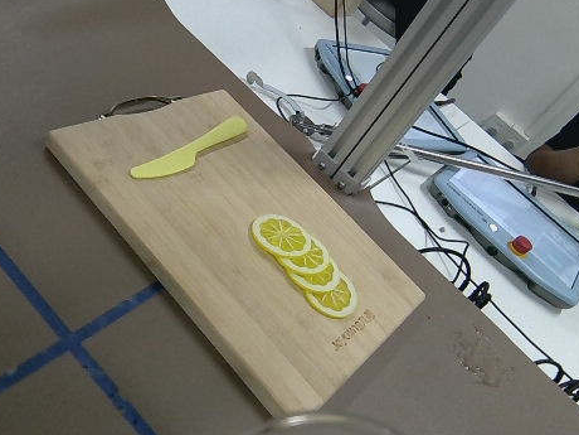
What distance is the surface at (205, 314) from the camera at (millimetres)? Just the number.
462
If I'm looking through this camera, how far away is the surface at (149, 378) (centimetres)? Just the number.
42.1
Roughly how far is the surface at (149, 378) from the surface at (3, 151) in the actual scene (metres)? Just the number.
0.236
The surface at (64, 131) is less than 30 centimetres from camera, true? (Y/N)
N
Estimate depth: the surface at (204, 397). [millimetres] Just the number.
433
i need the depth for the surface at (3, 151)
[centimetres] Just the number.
49.0
